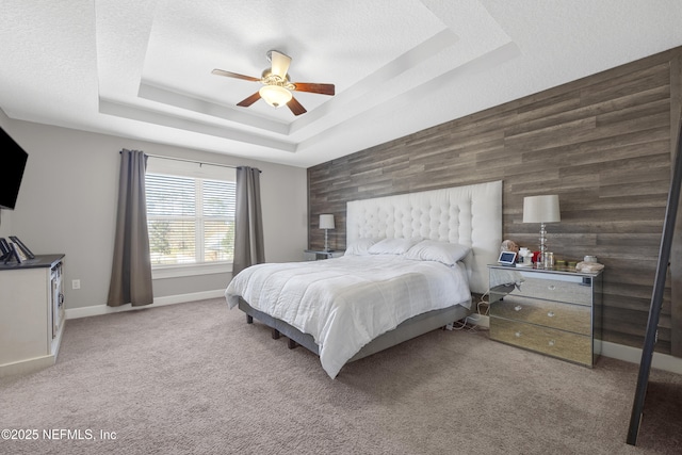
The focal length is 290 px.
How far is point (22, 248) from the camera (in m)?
2.869
